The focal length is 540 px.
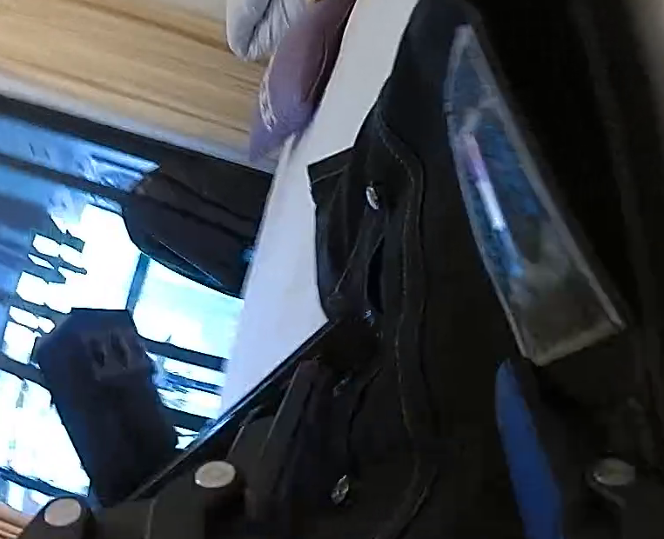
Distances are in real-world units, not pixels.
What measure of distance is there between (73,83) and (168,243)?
110.5 cm

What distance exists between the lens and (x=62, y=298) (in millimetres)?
2756

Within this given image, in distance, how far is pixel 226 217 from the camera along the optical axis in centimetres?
227.4

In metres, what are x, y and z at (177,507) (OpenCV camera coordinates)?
(-0.024, 0.035, 0.072)

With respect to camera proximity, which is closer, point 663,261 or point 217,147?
point 663,261

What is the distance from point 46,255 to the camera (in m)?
2.763

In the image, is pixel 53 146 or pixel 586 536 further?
pixel 53 146

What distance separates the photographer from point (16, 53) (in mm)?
2465

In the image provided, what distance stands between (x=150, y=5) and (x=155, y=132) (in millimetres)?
795

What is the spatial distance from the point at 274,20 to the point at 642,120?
182.3 cm

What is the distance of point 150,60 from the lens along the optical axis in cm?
263.4

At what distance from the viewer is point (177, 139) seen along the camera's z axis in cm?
268.2

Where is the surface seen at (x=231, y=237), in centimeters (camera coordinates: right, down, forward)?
(-43.3, -13.2, 229.7)

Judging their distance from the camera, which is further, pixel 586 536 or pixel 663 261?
pixel 663 261

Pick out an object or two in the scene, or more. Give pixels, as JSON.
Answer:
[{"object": "window", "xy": [63, 291]}]

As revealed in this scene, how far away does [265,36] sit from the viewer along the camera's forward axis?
1.781 metres

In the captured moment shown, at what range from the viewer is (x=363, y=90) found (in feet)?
1.911

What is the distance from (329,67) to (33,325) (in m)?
2.415
